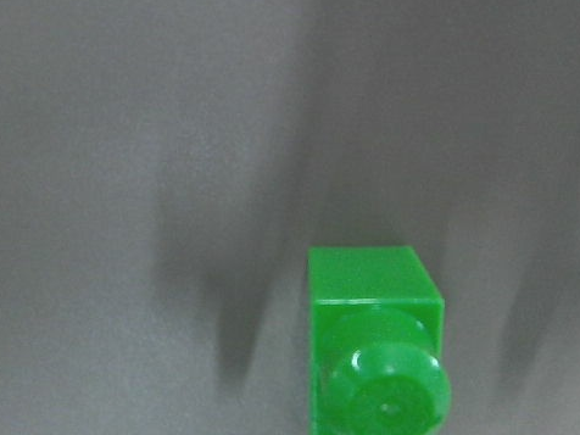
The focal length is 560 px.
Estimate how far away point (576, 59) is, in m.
0.162
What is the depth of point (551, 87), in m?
0.164
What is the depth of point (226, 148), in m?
0.165
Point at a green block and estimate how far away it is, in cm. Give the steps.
Position in the image: (380, 385)
Edge pixels: (311, 361), (437, 359)
Span in pixels = sqrt((437 - 311)^2 + (361 - 359)^2) = 126 px
Actual span: about 3.2 cm
Depth = focal length * actual span / span in pixels = 560 * 3.2 / 126 = 14.2 cm
